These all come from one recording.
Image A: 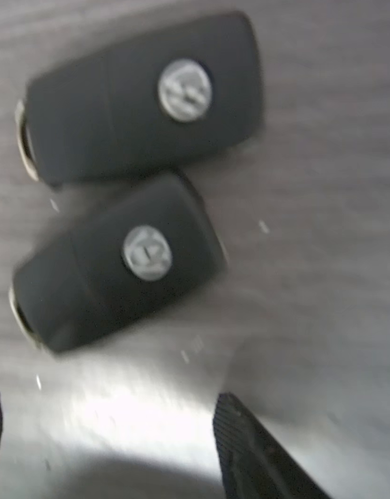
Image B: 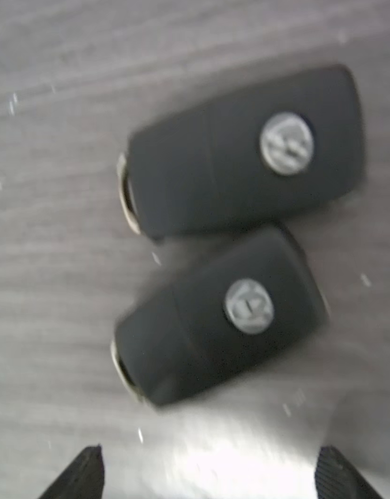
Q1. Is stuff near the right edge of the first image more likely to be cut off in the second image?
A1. yes

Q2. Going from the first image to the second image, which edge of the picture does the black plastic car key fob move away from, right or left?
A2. left

